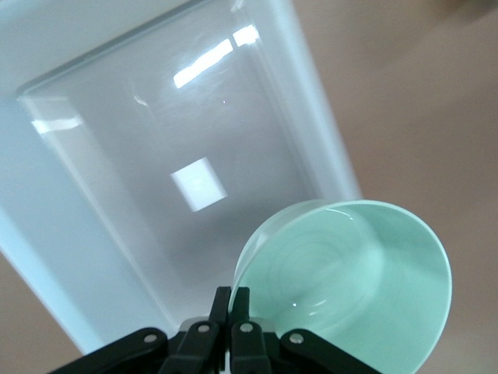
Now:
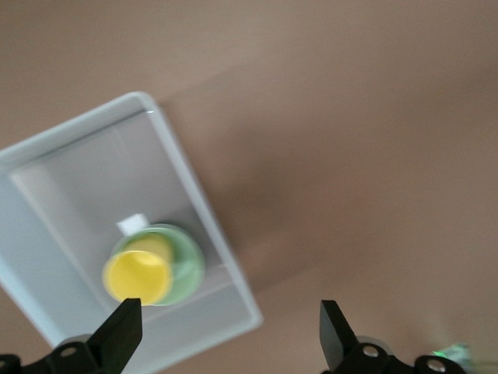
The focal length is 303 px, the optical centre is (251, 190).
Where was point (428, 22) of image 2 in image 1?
out of view
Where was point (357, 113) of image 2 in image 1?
out of view
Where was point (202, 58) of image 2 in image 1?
out of view
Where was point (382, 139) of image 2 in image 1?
out of view
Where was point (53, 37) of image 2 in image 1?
out of view
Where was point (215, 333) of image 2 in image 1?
hidden
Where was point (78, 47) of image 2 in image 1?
out of view
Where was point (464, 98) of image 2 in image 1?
out of view
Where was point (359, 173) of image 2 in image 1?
out of view
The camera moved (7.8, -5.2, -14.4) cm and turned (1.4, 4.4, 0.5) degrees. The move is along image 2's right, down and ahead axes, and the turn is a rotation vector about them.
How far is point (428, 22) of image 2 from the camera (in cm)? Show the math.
In image 1: out of view, so can't triangulate
Depth by eye ≈ 41.5 cm
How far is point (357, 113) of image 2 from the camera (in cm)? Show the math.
In image 1: out of view, so can't triangulate
Depth by eye ≈ 43.6 cm
